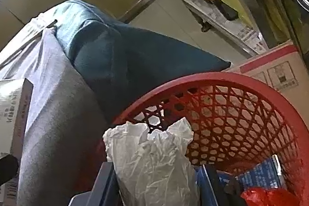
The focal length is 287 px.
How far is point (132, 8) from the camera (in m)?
1.726
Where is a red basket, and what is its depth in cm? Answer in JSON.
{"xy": [299, 139], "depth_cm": 18.1}
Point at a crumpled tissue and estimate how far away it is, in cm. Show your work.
Pixel: (155, 177)
Edge pixels: (116, 178), (194, 171)
Apparent size = sqrt((194 - 116)^2 + (178 - 171)^2) = 78 px
Actual size ≈ 3.2 cm
Distance = focal length * actual size / apparent size = 287 * 3.2 / 78 = 11.8 cm
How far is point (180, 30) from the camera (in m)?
1.389
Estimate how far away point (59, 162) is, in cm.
28.1
